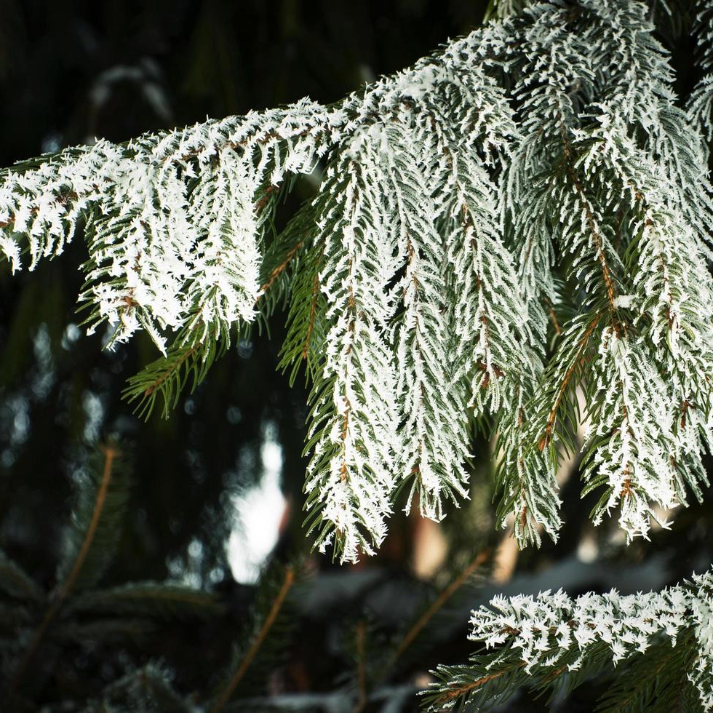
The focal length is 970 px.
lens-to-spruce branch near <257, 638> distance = 21.9 inches.
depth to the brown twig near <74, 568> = 22.0 inches.
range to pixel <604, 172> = 13.4 inches.
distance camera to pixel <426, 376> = 13.2 inches.
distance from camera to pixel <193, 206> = 13.0 inches.
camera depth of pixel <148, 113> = 29.5 inches.
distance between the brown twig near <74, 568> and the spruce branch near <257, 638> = 4.4 inches.
